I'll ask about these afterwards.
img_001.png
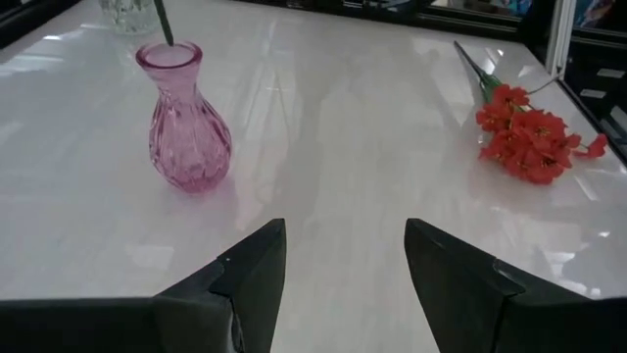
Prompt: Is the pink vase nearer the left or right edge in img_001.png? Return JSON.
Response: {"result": "left"}

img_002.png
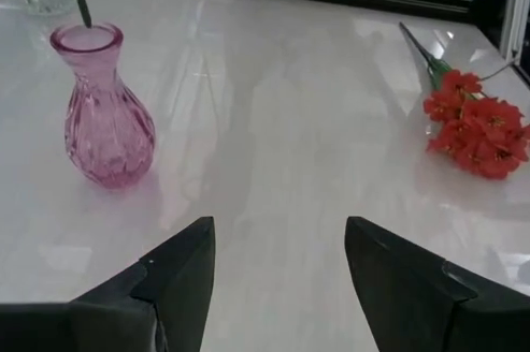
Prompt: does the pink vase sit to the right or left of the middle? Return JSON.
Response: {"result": "left"}

